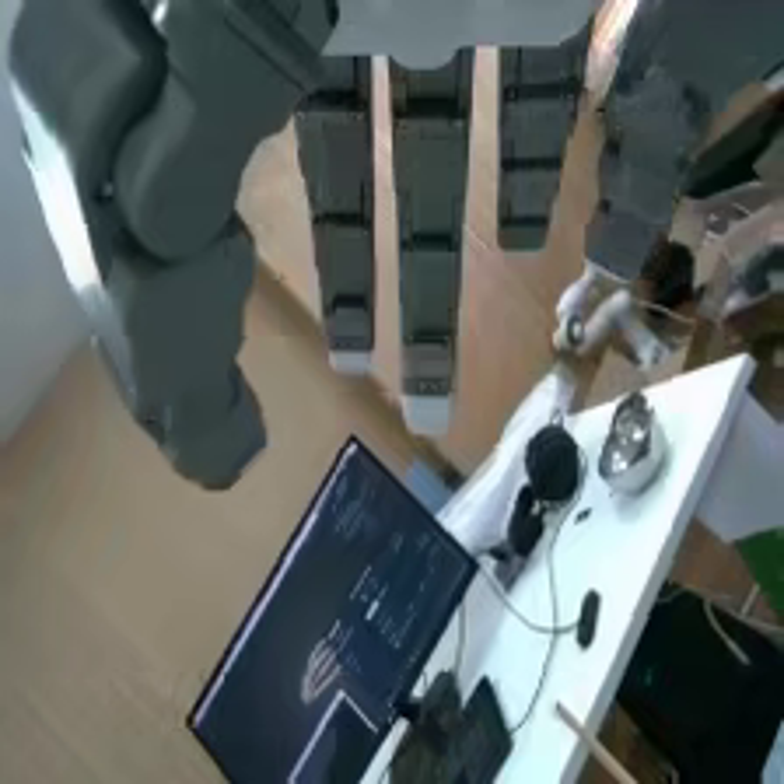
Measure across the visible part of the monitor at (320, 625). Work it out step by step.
Actual span ≈ 33.1 cm
Opposite edges: (259, 590), (414, 679)
Span in pixels = √((414 − 259)² + (679 − 590)²) = 179 px
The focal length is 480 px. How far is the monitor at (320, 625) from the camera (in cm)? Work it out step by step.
Distance from the camera = focal length × actual span ÷ span in pixels = 480 × 33.1 ÷ 179 = 88.8 cm
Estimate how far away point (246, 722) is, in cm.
92.4
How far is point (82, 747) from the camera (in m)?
2.331
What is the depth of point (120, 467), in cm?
253.4
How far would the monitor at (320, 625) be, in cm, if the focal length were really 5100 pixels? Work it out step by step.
Distance from the camera = focal length × actual span ÷ span in pixels = 5100 × 33.1 ÷ 179 = 943.1 cm
